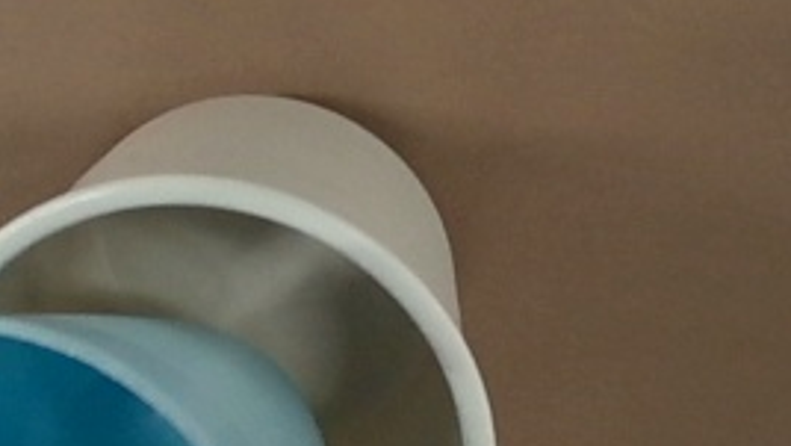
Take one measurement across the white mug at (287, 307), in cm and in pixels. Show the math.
Real size ≈ 8.1 cm
Opposite edges: (80, 178), (495, 438)
Size in pixels = √((495 − 80)² + (438 − 178)²) = 490 px
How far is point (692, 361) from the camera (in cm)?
26.3
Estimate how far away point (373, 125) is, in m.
0.25
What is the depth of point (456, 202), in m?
0.26
